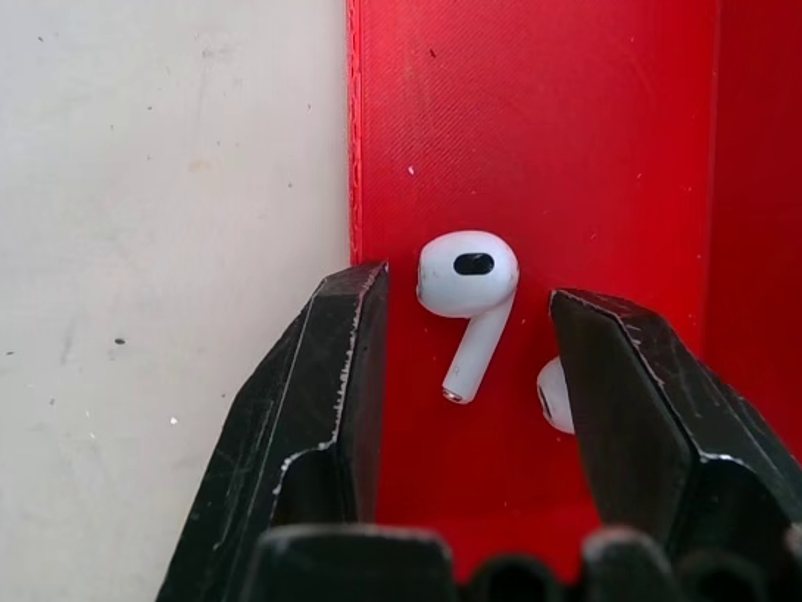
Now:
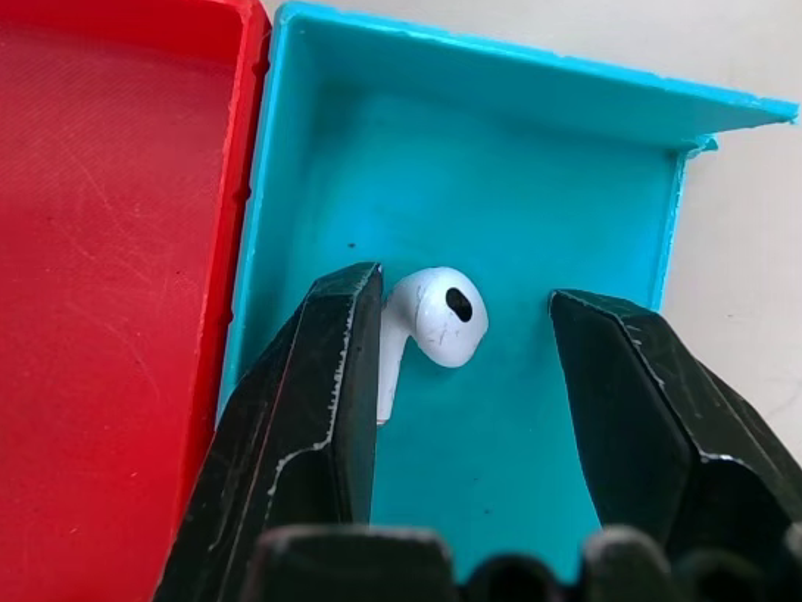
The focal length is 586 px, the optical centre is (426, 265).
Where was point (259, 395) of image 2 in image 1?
on the gripper
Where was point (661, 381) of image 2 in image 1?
on the gripper
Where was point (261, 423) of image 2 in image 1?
on the gripper
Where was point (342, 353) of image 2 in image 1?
on the gripper
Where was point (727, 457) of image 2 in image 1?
on the gripper
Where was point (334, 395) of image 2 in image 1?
on the gripper
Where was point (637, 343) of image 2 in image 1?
on the gripper
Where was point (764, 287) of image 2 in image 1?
out of view
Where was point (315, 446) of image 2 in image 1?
on the gripper
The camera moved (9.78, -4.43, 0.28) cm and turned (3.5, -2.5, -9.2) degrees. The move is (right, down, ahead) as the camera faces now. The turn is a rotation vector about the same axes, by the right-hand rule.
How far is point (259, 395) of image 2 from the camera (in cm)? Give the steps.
Match in image 1: it moves with the camera, so can't triangulate
Depth by eye ~ 6.9 cm
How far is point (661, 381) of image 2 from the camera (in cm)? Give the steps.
Match in image 1: it moves with the camera, so can't triangulate
Depth by eye ~ 6.8 cm
